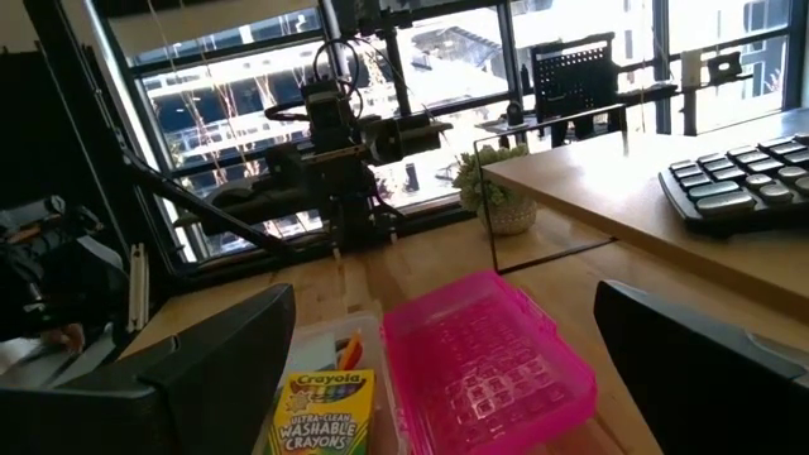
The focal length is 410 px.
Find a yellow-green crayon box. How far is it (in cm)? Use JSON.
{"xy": [321, 422], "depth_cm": 29.3}
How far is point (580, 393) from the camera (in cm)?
28.8
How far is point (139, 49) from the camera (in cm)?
315.8
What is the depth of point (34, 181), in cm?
196.6
